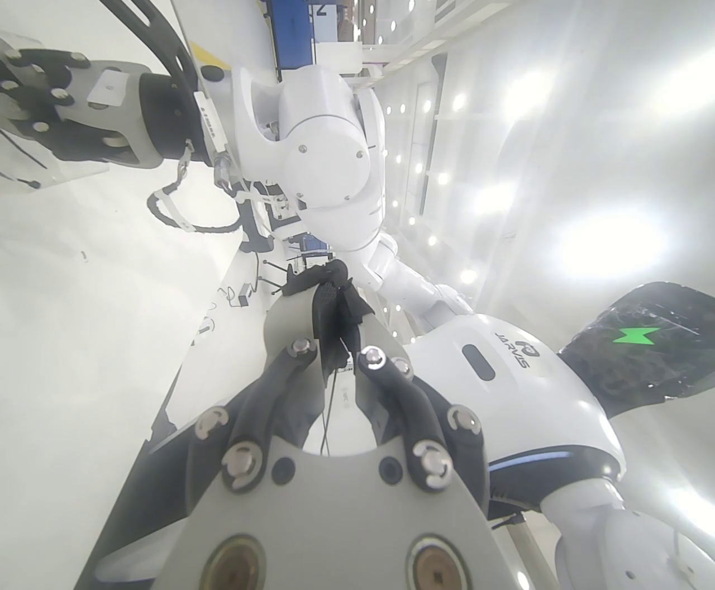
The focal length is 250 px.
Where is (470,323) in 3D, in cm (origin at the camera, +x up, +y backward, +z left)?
(-5.6, -46.3, -23.6)

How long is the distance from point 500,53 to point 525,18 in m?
0.423

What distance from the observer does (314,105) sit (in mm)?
191

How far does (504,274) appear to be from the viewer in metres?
4.284

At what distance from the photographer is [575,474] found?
1.040ft

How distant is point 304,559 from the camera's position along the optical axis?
0.155 ft

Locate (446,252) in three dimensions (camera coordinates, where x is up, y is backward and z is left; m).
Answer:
(0.898, -5.486, -2.251)

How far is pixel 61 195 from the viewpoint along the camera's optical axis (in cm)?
24.2

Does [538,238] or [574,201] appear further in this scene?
[538,238]

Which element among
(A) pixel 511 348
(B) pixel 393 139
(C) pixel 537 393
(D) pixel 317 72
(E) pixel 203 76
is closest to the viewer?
(E) pixel 203 76

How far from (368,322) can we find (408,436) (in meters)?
0.053

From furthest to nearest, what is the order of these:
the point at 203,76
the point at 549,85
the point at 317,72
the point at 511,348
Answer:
1. the point at 549,85
2. the point at 511,348
3. the point at 317,72
4. the point at 203,76

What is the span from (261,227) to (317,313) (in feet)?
8.385

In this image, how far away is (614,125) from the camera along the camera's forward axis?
287.7 centimetres

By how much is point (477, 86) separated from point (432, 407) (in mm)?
6160

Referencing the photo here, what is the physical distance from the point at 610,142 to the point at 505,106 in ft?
5.670

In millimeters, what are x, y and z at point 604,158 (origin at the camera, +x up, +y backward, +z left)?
(1606, -2987, -3126)

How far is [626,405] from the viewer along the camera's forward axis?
42.2cm

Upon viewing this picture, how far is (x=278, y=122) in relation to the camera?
0.213 meters

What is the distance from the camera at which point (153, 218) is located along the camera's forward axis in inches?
14.59

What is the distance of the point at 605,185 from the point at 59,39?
4520 mm

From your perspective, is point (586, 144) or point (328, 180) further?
point (586, 144)

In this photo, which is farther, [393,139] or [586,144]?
[393,139]
